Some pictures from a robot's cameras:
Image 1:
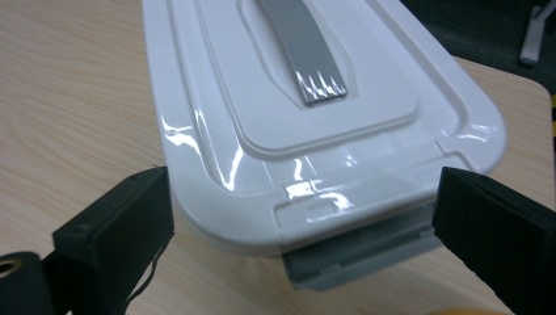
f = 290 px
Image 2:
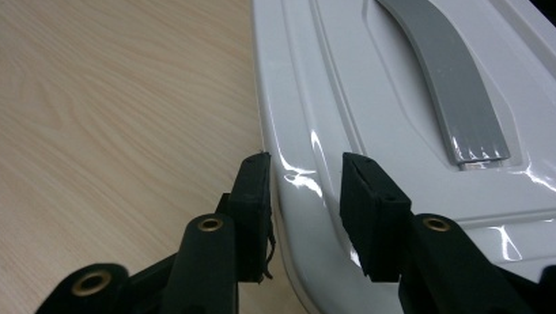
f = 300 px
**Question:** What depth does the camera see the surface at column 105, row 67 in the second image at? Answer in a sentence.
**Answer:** Its depth is about 0.309 metres.

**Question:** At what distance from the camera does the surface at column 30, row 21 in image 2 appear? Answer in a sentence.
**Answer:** The camera is 0.335 metres from the surface at column 30, row 21 in image 2.

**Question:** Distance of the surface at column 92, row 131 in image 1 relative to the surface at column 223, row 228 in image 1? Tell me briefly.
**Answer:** Roughly 0.254 metres in a straight line.

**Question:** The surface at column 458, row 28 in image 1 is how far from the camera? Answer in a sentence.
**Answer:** The camera is 1.464 metres from the surface at column 458, row 28 in image 1.

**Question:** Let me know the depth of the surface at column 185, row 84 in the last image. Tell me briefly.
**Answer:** Close to 0.305 metres.

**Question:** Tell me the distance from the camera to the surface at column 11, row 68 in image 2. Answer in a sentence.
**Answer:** I'd say 0.298 metres.

